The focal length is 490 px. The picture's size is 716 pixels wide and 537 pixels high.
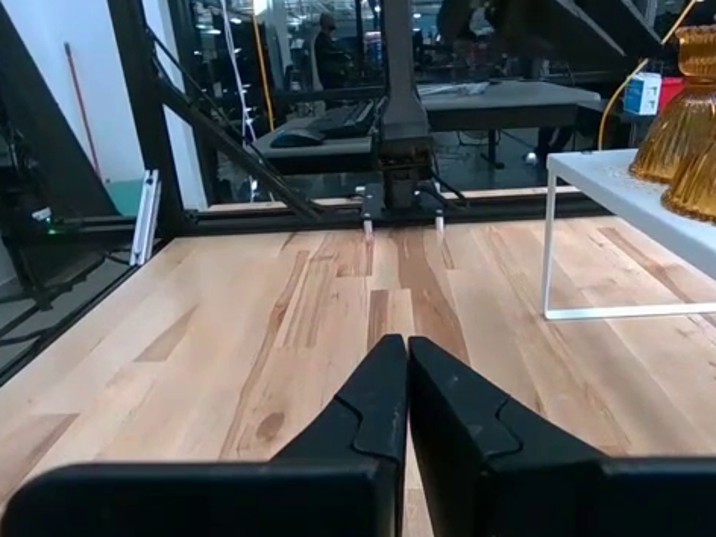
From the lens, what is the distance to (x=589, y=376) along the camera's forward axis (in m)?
0.38

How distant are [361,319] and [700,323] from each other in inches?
12.37

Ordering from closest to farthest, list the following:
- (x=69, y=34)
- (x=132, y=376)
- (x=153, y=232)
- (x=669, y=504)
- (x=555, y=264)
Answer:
(x=669, y=504)
(x=132, y=376)
(x=555, y=264)
(x=153, y=232)
(x=69, y=34)

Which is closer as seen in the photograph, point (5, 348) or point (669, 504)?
point (669, 504)

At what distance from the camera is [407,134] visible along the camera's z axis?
0.69 metres

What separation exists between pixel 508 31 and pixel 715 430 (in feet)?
0.97

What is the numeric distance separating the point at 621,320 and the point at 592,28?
273 mm

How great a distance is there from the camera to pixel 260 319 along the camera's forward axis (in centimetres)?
51.0

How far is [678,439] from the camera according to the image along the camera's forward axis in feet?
1.03

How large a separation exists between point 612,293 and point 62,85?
347.7 centimetres

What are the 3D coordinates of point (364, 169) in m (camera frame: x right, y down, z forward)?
(0.015, -0.202, 1.005)

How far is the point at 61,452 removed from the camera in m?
0.35

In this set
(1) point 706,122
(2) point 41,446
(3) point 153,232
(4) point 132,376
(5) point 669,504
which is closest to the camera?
(5) point 669,504

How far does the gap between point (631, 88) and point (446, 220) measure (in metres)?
2.31

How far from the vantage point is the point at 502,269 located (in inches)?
23.00

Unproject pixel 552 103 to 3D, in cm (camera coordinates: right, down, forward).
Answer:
(41.9, -35.3, 104.7)

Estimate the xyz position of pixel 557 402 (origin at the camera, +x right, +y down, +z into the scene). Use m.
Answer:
(0.147, 0.099, 0.359)

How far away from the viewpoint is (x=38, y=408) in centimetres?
39.7

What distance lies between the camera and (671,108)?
1.040 ft

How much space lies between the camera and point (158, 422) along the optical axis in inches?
14.60

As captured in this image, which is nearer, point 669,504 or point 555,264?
point 669,504

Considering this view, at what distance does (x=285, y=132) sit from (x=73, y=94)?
8.994 feet
